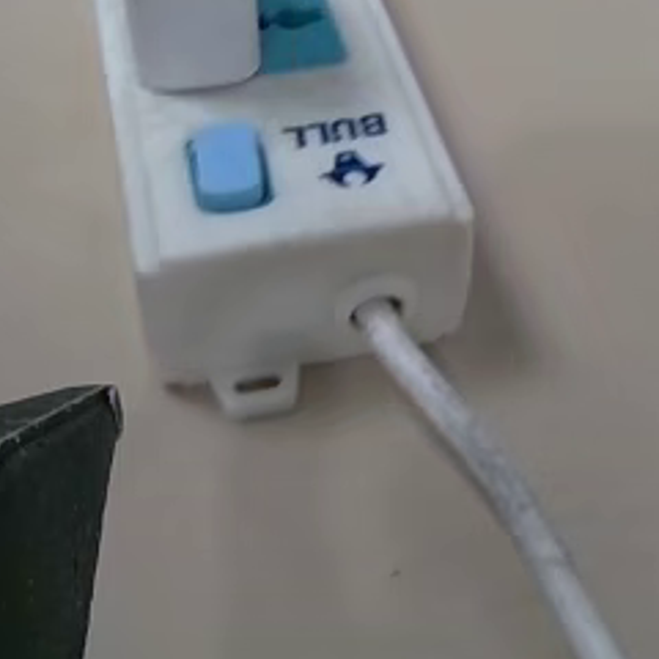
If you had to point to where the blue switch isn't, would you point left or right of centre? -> Right.
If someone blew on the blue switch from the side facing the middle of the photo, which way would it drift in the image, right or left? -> Left.
